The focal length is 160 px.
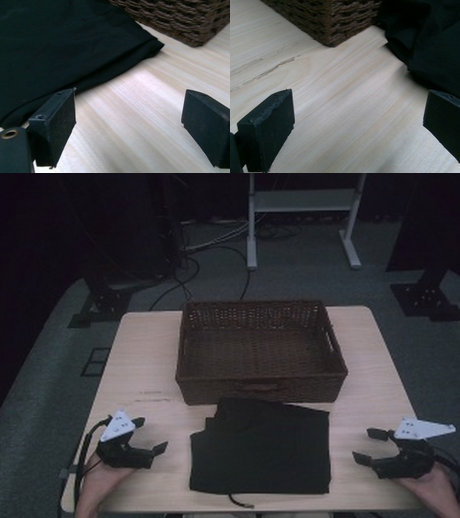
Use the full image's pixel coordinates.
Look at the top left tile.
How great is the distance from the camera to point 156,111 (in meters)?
0.144

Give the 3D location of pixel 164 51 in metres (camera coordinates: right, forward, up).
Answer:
(0.061, 0.191, 0.043)

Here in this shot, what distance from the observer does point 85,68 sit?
159 mm

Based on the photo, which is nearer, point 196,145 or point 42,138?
point 42,138

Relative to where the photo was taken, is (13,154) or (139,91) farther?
(139,91)

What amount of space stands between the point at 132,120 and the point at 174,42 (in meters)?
0.119

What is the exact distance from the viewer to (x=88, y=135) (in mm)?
137

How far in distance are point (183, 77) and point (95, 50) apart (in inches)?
3.87

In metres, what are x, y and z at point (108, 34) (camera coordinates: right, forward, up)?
(-0.007, 0.185, 0.062)

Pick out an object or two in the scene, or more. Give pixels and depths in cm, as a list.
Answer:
- garment (44, 47): 17.4 cm
- basket (184, 18): 17.8 cm

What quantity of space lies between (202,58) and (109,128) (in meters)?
0.132

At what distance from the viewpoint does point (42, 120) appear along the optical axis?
0.206 ft

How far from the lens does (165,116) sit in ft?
0.459

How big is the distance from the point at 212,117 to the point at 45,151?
0.078 metres

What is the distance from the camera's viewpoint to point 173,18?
0.621 feet

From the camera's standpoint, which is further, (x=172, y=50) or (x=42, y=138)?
(x=172, y=50)

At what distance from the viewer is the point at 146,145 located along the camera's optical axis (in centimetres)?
12.7

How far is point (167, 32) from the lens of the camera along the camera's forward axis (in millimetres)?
206
